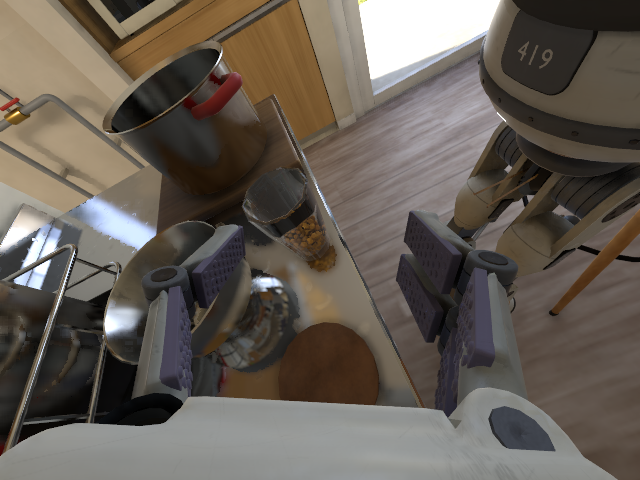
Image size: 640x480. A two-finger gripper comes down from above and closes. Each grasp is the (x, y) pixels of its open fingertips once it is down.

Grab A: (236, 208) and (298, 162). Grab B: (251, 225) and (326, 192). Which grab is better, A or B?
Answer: B

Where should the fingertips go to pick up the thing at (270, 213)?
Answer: [[253, 238], [322, 187]]

